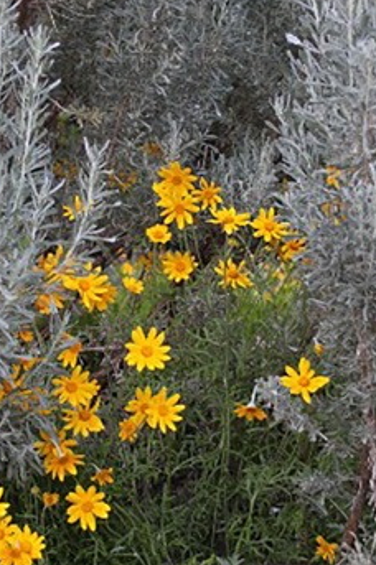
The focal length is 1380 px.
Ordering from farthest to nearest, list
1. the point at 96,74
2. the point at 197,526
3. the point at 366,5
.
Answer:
the point at 96,74, the point at 197,526, the point at 366,5

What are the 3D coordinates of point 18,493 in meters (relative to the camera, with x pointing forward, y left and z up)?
(2.64, 0.32, -0.40)

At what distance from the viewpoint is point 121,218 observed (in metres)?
3.23

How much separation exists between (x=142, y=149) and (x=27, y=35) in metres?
0.57

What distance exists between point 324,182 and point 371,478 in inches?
21.2

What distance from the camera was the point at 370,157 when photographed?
2.22 meters

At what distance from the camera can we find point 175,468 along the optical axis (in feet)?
8.56

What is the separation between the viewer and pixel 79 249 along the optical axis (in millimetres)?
2880

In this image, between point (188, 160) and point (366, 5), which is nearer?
point (366, 5)

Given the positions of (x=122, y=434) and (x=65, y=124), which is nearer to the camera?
(x=122, y=434)

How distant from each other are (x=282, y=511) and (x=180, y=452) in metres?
0.23

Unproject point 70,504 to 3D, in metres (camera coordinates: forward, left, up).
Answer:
(2.65, 0.22, -0.42)

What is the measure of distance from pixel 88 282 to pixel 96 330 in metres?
0.47

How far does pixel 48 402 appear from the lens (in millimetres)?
2381

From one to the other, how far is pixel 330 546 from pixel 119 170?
114cm

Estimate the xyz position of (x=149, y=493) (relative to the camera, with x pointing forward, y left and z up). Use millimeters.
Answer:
(2637, 74, -401)

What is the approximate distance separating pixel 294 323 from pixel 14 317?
0.68 metres

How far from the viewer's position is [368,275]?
2216mm

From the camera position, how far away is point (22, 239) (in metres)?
2.50

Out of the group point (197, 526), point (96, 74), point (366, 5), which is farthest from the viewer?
point (96, 74)

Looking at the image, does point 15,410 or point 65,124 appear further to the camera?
point 65,124

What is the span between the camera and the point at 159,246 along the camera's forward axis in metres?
3.12

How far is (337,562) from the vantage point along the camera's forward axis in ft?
7.96
